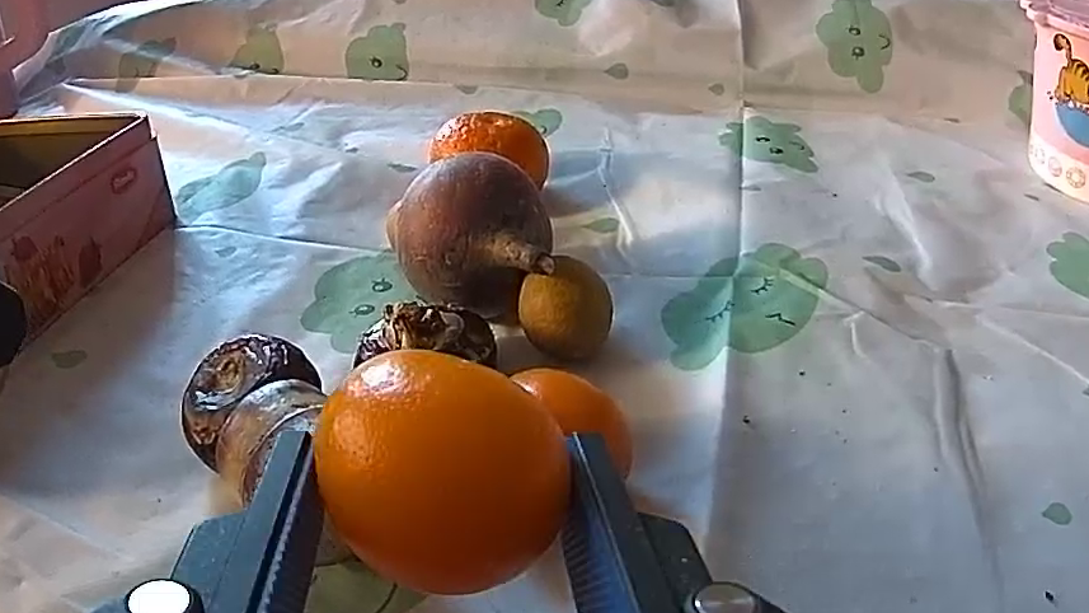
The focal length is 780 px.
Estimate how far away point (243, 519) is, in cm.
9.4
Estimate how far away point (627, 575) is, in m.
0.082
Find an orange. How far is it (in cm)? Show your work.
Position in the image: (441, 466)
Opposite edges: (357, 552), (519, 389)
Size in the image = √((519 - 357)² + (552 - 389)²) = 230 px
Actual size ≈ 3.1 cm
Distance from the camera = focal length · actual size / size in the image = 780 · 3.1 / 230 = 10.5 cm
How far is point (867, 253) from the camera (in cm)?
23.6
